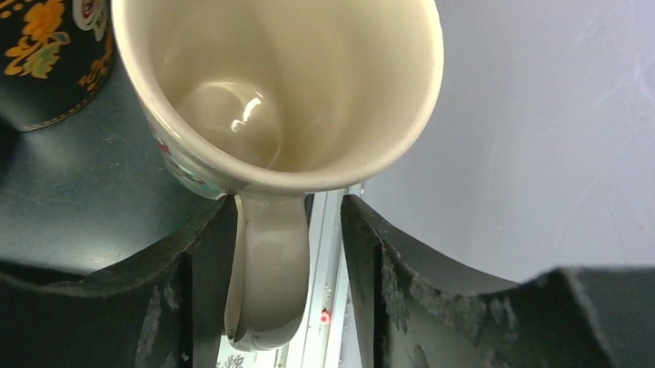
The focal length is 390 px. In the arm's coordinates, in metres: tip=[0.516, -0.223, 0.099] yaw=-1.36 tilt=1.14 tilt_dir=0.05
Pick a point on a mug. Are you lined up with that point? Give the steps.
Mug: pixel (277, 31)
Where the gripper would land if lowered straight down: (241, 219)
Error right in the picture ≈ -0.006 m (as if seen from straight overhead; perspective puts the point's pixel right of the landing spot)
Error up in the picture ≈ 0.069 m
Picture right, in the arm's axes = (cos(yaw), sin(yaw)) = (cos(-1.36), sin(-1.36)) = (0.209, -0.978)
Picture up, in the arm's axes = (-sin(yaw), cos(yaw)) = (0.978, 0.209)
Move = error right * picture right + error up * picture up = -0.006 * (0.209, -0.978) + 0.069 * (0.978, 0.209) = (0.066, 0.020) m
Goal = tip + move = (0.516, -0.223) + (0.066, 0.020) = (0.582, -0.203) m
Distance to move = sqrt(0.066^2 + 0.020^2) = 0.069 m
Lined up (within 0.02 m)? 0.069 >= 0.02, so no
